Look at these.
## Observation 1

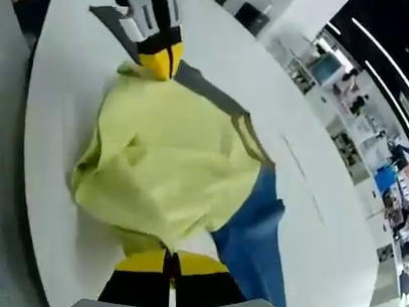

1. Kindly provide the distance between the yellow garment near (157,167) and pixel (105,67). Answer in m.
~0.208 metres
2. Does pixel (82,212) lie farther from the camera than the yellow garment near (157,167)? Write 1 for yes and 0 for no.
0
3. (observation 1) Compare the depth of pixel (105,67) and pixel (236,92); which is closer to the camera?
Pixel (105,67)
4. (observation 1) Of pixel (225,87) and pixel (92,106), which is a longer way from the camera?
Pixel (225,87)
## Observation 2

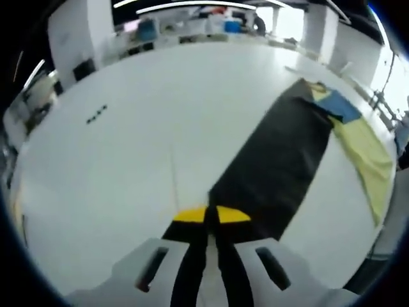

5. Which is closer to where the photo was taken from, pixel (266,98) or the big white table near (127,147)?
The big white table near (127,147)
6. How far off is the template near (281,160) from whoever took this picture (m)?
~0.152 metres
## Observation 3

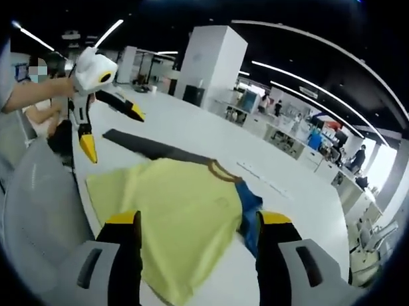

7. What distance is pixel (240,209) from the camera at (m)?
~0.365 metres
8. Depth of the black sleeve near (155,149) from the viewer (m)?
~0.510 metres
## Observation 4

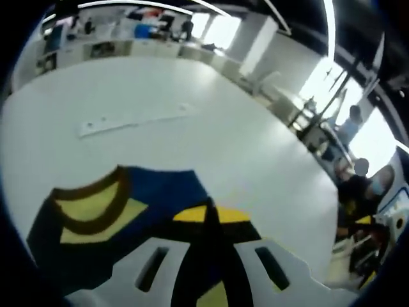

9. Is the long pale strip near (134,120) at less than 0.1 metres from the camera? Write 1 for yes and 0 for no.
0
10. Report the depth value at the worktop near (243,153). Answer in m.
~0.313 metres
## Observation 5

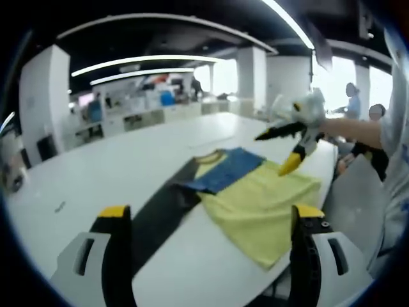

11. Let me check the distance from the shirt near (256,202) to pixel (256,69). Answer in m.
~4.794 metres
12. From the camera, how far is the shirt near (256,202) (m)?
~0.319 metres
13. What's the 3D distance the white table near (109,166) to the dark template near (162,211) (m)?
~0.388 metres
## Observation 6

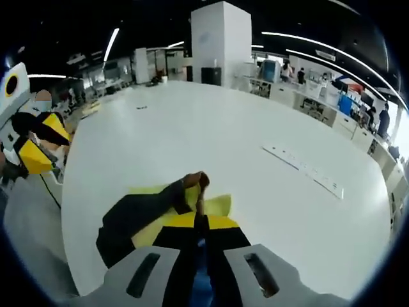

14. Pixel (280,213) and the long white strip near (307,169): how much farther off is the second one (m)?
~0.082 metres
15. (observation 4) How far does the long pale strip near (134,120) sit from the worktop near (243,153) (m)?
~0.255 metres
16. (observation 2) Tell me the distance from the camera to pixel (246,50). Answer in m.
~0.553 metres
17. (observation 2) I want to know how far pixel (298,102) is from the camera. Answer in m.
~0.234 metres
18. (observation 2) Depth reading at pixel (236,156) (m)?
~0.156 metres
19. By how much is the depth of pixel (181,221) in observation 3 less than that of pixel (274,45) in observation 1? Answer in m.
2.473 metres
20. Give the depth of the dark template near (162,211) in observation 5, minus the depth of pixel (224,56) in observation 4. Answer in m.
-2.215 metres
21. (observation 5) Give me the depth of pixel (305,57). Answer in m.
~3.084 metres
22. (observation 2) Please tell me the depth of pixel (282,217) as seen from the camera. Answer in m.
~0.112 metres
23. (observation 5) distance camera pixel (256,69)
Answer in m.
~3.856 metres
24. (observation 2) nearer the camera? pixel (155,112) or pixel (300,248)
Pixel (300,248)
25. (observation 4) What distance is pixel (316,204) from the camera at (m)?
~0.295 metres
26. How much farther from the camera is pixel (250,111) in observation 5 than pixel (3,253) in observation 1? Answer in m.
3.757 metres
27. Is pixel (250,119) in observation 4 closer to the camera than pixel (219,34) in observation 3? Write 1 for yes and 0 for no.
1
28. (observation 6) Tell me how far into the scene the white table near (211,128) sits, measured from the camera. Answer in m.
~0.460 metres
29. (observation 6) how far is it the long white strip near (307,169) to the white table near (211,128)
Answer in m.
~0.339 metres
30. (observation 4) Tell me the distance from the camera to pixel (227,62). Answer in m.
~2.709 metres
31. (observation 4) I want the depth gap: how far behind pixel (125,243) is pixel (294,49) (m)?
~2.882 metres
